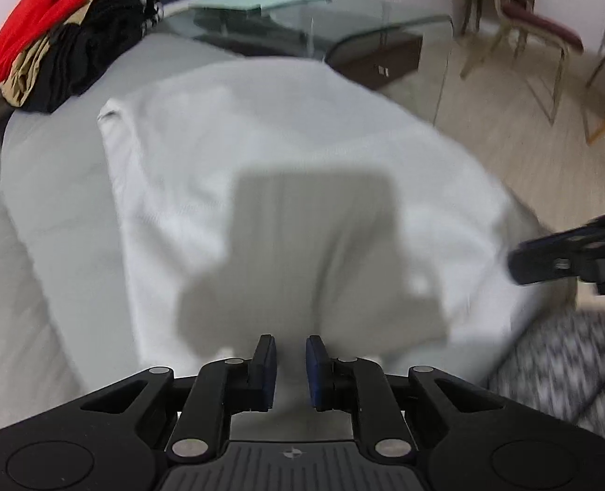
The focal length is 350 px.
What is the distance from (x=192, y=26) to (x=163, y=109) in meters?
0.479

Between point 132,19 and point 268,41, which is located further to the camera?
point 268,41

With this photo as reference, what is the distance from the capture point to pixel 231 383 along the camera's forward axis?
8.9 centimetres

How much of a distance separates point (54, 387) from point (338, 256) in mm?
211

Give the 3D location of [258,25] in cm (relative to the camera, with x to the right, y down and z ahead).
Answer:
(-7.5, -38.8, 51.5)

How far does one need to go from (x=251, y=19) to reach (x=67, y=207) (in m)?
0.492

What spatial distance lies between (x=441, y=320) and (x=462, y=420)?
98mm

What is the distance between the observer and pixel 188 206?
0.195 m

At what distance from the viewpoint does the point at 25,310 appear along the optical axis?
0.733ft

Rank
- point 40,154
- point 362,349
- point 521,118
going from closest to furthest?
point 362,349, point 40,154, point 521,118

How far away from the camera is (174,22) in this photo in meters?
0.580

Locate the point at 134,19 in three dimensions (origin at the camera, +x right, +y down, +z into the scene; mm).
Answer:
(-210, -291, 331)

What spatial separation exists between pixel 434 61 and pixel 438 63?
1.4 centimetres

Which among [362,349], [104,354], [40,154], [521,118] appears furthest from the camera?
[521,118]

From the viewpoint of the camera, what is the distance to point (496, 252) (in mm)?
165

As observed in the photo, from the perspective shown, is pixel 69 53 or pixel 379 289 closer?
pixel 379 289

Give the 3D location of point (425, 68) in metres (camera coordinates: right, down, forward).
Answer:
(0.302, -0.436, 0.730)

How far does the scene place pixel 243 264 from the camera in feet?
0.573

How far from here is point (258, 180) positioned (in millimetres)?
197

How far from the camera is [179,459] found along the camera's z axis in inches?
2.06

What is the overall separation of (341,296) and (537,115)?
4.995 feet

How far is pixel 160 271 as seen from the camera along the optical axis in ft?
0.579

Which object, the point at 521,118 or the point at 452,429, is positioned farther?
the point at 521,118
